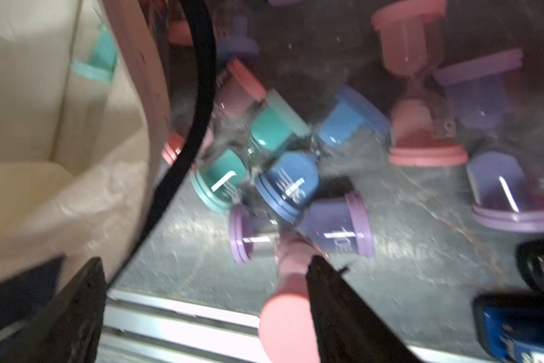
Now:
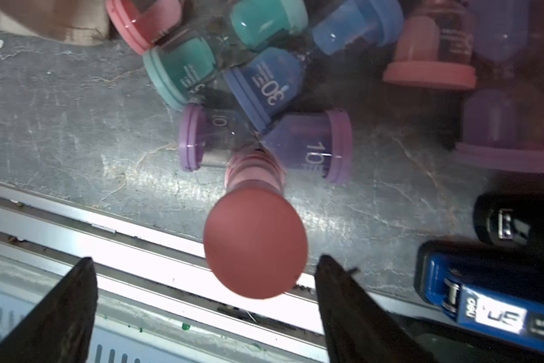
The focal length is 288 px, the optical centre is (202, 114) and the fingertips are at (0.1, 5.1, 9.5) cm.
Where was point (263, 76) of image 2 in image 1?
[284, 181]
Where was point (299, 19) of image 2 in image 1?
[301, 128]
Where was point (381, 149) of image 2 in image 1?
[407, 214]
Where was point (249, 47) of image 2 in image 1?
[269, 152]
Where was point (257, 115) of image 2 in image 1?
[286, 213]
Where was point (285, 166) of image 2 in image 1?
[320, 248]
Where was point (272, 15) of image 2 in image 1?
[278, 129]
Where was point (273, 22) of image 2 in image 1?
[281, 134]
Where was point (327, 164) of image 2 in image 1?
[354, 244]
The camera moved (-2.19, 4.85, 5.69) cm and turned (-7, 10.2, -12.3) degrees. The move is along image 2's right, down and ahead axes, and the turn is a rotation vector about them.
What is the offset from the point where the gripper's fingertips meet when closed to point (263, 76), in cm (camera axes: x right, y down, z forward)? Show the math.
Same point in image 1: (284, 181)
Lens distortion: small, but non-square pixels can throw off triangulation
Estimated depth: about 17.1 cm
Right of the camera: about 3.6 cm
Down from the camera: about -2.1 cm
From the fingertips = (right, down, depth) - fingertips = (3.6, -2.1, 17.1) - (0.1, 5.1, 9.5) = (3.5, -7.2, 7.6) cm
Between the fingers? no
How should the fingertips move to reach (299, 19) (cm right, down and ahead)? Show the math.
Same point in image 1: (301, 128)
Lens distortion: small, but non-square pixels can throw off triangulation
Estimated depth: about 16.9 cm
Right of the camera: about 5.7 cm
Down from the camera: about -5.2 cm
From the fingertips = (right, down, depth) - fingertips = (5.7, -5.2, 16.9) - (0.1, 5.1, 9.5) = (5.6, -10.3, 7.4) cm
Between the fingers? no
